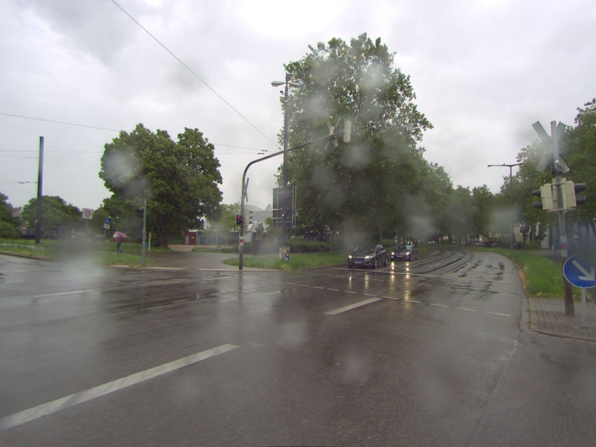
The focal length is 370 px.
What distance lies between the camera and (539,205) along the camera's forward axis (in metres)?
8.25

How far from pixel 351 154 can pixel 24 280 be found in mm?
20436

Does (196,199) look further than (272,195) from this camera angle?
Yes

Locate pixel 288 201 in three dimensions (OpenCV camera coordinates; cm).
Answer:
(-59, -136, 2370)

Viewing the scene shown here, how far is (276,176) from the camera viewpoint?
3455cm

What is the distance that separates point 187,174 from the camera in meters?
41.5

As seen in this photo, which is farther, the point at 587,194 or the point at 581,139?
the point at 587,194

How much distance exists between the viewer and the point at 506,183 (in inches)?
2264

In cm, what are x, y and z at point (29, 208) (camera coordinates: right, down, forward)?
(-5070, -280, 6968)

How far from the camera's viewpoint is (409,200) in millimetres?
44598

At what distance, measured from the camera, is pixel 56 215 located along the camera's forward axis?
6642cm

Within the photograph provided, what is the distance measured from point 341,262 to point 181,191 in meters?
20.7

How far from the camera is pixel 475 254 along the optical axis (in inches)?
291

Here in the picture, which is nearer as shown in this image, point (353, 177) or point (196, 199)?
point (353, 177)

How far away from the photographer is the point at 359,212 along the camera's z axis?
148 feet

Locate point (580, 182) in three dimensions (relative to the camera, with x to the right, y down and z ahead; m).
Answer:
(30.43, -4.26, 39.20)

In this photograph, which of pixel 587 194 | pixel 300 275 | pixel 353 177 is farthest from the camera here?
pixel 587 194

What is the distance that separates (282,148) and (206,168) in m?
28.2

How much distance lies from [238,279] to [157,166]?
2570 centimetres

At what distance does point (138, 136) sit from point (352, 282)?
2777cm

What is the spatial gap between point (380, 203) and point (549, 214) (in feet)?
124

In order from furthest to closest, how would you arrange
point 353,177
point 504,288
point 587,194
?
point 587,194 → point 353,177 → point 504,288

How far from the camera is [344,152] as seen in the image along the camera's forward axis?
1044 inches
